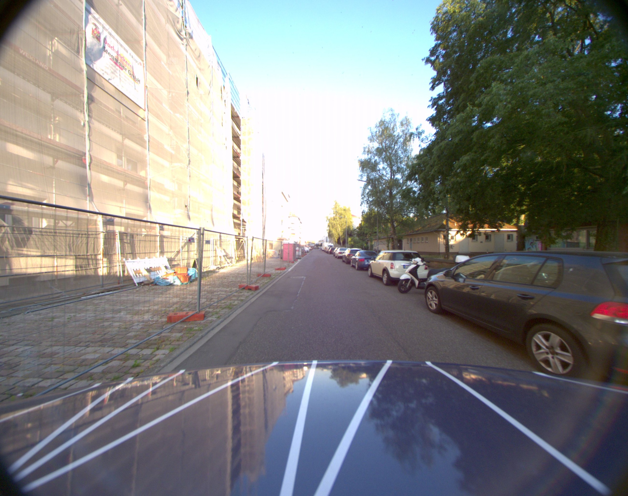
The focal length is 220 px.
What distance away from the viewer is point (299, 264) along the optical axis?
20894 millimetres

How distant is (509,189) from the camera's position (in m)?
8.43

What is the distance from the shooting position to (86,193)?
847 cm

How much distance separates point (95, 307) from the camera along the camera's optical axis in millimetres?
5985

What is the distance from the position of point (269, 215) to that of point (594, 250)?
1255 inches

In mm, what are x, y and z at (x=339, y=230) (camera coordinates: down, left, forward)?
(-6139, -7627, 69641)

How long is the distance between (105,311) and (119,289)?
2770mm

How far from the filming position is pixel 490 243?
26477mm

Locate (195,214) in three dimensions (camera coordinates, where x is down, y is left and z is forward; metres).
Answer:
(-2.18, 7.29, 13.39)

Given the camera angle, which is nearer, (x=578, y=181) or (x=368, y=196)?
(x=578, y=181)

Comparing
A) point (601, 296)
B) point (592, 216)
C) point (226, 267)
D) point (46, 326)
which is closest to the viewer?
point (601, 296)

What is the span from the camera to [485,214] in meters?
10.3

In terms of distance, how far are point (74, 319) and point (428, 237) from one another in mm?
32027

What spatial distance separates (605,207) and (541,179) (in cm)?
200

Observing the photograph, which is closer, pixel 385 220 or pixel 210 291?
pixel 210 291

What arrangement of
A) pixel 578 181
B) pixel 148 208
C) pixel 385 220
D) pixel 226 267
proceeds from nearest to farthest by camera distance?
1. pixel 578 181
2. pixel 148 208
3. pixel 226 267
4. pixel 385 220

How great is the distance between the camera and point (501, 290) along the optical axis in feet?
11.1

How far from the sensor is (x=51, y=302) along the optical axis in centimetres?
606

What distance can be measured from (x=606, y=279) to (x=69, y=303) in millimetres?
10596

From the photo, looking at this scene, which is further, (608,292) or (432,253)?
(432,253)

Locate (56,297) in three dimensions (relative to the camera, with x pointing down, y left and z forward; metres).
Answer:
(1.27, 7.03, 5.99)

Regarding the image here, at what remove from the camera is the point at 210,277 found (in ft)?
38.6

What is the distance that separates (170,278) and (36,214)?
387 cm
